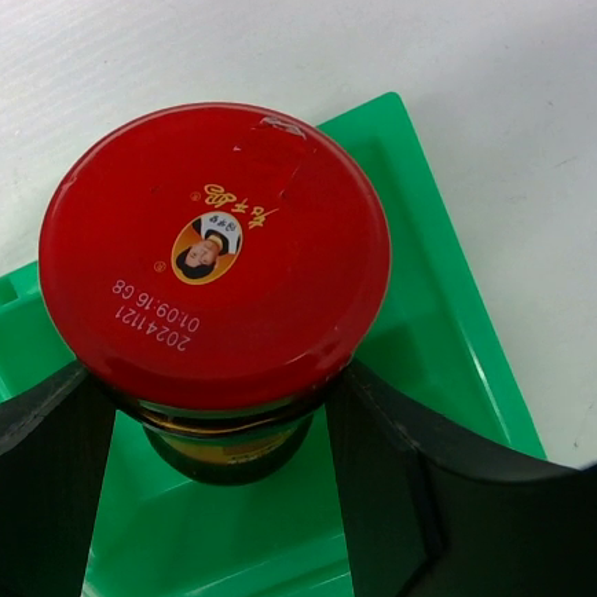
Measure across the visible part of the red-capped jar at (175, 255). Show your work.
Physical size ≈ 6.4 cm
Edges: (59, 186), (348, 359)
Apparent size = √((348 − 59)² + (359 − 186)²) = 337 px
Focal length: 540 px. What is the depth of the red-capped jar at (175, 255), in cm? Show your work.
Distance from the camera = focal length × physical size ÷ apparent size = 540 × 6.4 ÷ 337 = 10.3 cm
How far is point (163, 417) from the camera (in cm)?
10.2
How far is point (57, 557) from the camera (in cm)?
10.2
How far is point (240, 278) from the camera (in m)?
0.095
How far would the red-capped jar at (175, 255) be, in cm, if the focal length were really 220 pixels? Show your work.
Distance from the camera = focal length × physical size ÷ apparent size = 220 × 6.4 ÷ 337 = 4.2 cm
